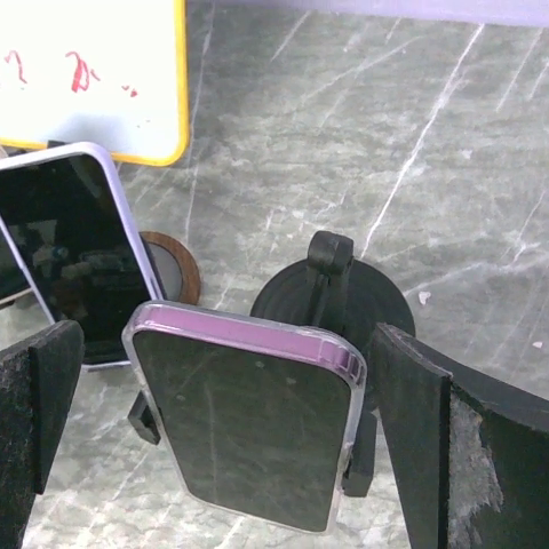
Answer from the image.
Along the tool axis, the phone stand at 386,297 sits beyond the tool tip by 0.120 metres.
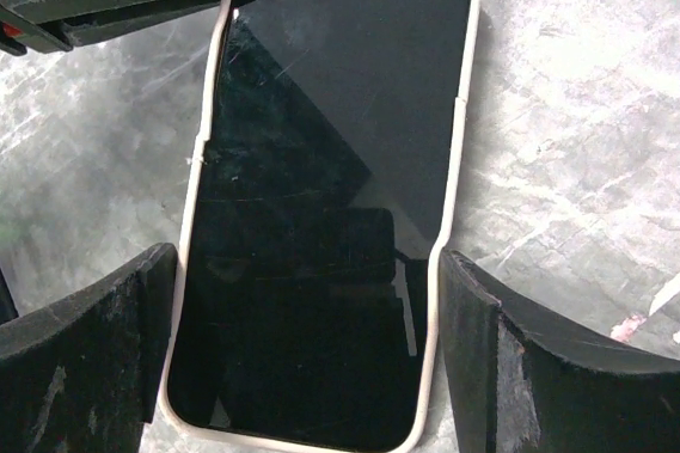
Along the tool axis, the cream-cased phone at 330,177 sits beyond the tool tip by 0.018 metres.
